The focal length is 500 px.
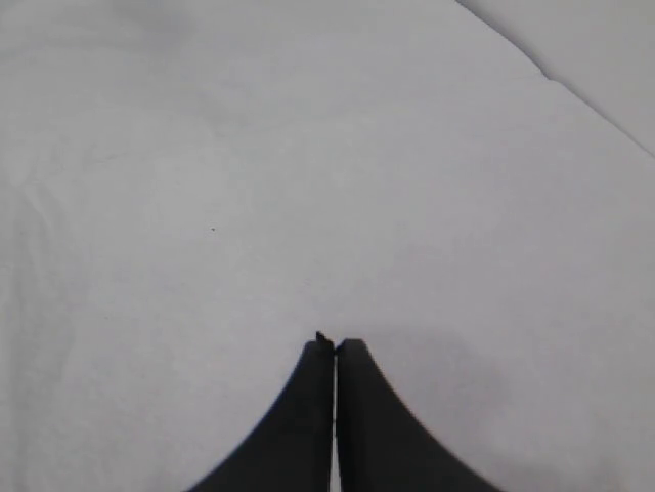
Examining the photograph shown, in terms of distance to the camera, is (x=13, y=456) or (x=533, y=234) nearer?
(x=13, y=456)

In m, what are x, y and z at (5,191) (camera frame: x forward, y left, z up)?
(0.292, 0.188, 0.019)

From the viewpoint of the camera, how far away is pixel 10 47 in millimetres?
398

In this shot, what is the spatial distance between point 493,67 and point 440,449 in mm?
413

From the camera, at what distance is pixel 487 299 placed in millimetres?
264

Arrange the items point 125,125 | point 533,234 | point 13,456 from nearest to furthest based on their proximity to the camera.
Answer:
point 13,456 → point 533,234 → point 125,125

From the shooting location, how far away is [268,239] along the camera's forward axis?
11.06 inches

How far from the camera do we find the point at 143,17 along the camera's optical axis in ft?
1.464

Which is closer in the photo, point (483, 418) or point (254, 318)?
point (483, 418)

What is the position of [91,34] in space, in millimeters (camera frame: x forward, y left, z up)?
(420, 199, 158)

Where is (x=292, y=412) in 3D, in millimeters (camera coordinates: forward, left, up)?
(85, 7, -32)

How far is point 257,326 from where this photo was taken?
243 mm

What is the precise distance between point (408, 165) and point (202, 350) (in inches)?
7.07

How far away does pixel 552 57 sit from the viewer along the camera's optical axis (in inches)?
17.00

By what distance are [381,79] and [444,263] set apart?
0.190 m

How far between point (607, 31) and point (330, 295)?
0.291 metres

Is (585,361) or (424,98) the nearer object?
(585,361)

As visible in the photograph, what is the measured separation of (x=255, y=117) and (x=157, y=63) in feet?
0.344

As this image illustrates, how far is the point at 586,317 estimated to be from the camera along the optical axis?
261 mm

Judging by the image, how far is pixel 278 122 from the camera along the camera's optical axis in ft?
1.171

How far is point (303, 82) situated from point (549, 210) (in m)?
0.205

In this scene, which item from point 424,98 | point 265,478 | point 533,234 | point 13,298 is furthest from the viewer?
point 424,98

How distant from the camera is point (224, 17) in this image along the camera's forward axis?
0.458 m
